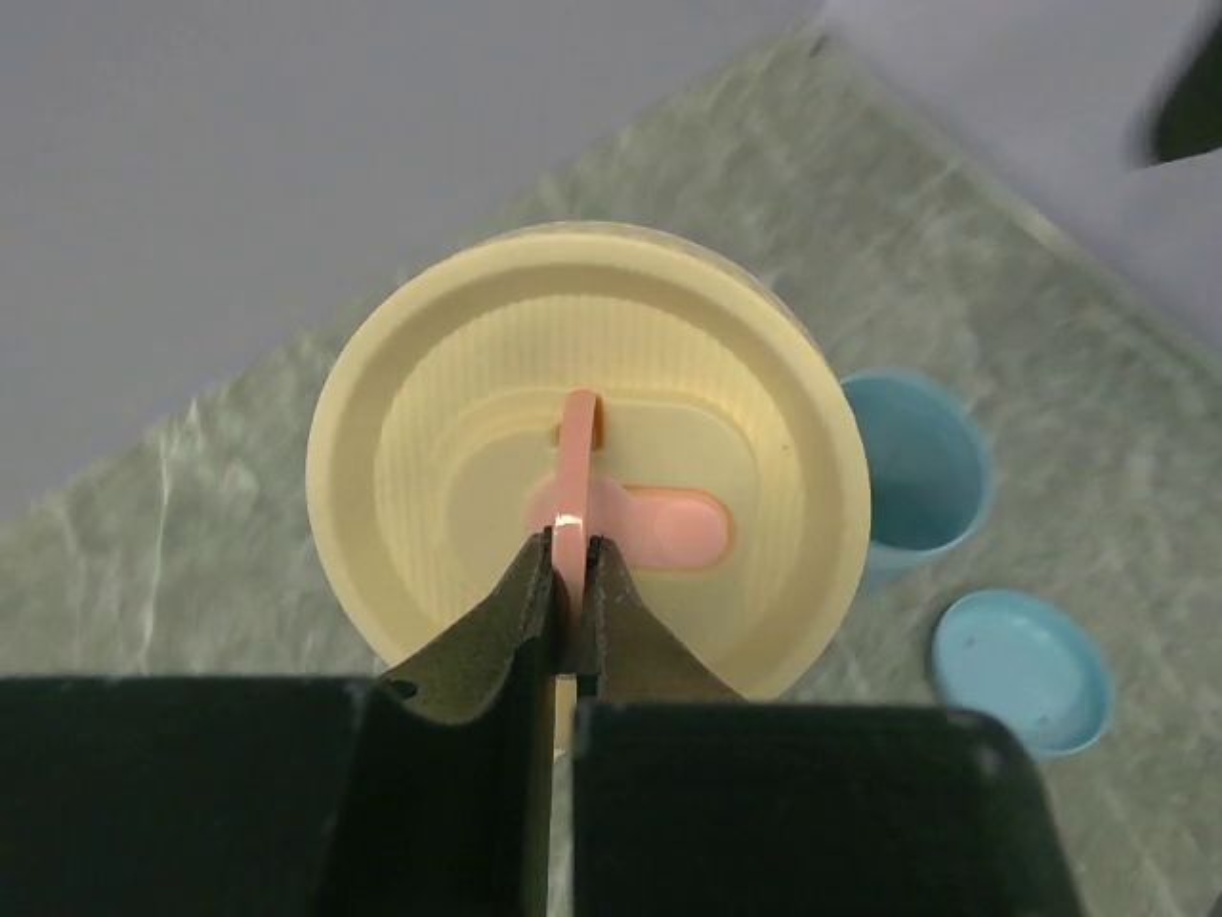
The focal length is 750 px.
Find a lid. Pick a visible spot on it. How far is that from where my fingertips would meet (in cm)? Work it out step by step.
Where the fingertips would meet: at (578, 552), depth ≈ 14.9 cm
Lid: at (430, 459), depth ≈ 16.0 cm
Ahead = object depth − fingertip depth = 16.0 − 14.9 = 1.1 cm
Right of the fingertips ≈ -3.2 cm
Down from the fingertips ≈ -1.8 cm
Distance = √(ahead² + right² + down²) = √(1.1² + (-3.2)² + (-1.8)²) = 3.8 cm
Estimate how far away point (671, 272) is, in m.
0.136
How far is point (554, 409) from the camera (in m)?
0.151
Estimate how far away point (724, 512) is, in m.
0.153
